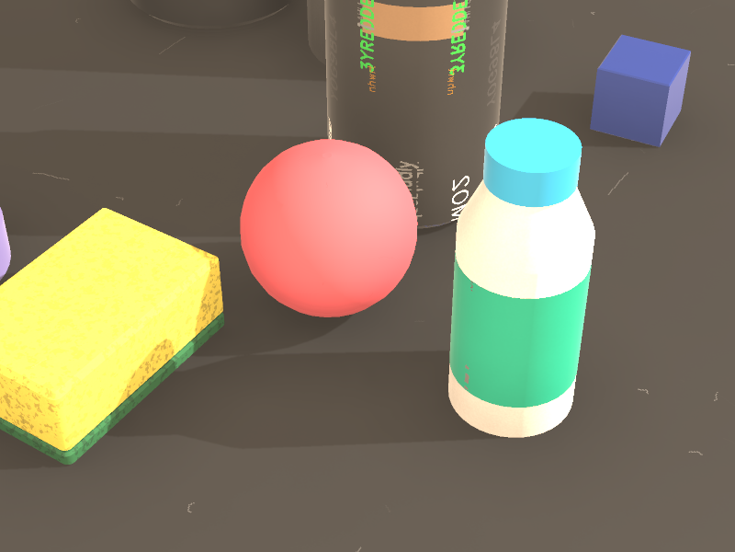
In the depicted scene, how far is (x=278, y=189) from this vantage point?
490 millimetres

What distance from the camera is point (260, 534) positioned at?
44.7 centimetres

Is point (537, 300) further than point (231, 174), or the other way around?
point (231, 174)

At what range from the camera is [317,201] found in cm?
48.4

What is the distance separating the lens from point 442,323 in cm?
52.5

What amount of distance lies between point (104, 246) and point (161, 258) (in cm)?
2.3

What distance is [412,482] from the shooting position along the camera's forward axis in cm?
46.4

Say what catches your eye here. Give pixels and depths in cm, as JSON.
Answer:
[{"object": "sponge", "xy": [99, 329], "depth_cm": 47.2}, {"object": "cube", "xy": [639, 90], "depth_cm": 60.1}]

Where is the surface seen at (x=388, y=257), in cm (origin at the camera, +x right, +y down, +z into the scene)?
(0.7, -0.7, 49.4)

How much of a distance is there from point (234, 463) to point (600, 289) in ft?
0.542

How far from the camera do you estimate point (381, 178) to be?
496 mm

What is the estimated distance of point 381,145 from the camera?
21.21 inches

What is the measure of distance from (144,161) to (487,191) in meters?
0.222

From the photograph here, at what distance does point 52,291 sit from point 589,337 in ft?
0.654

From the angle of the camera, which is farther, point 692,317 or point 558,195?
point 692,317

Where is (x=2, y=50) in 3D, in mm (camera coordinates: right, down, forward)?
(-181, -112, 680)

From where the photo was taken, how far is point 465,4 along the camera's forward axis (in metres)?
0.500

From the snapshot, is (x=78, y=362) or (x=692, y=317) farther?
(x=692, y=317)
